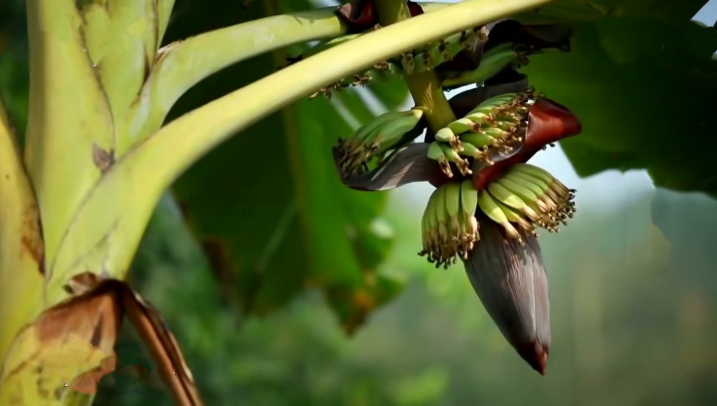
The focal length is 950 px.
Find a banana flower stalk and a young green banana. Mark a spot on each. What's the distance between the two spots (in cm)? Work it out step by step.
Banana flower stalk: pixel (480, 176), depth ≈ 126.9 cm
Young green banana: pixel (496, 214), depth ≈ 125.6 cm
Difference in the image plane ≈ 5.4 cm
Depth difference = 126.9 − 125.6 = 1.3 cm
Straight-line distance = √(difference in the image plane² + depth difference²) = √(5.4² + 1.3²) = 5.6 cm
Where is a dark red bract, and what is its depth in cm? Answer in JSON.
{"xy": [536, 136], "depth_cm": 124.5}
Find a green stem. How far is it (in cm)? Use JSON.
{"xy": [216, 59], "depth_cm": 107.6}
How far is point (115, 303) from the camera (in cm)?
97.2
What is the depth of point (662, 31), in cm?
150.8
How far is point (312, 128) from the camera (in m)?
1.671
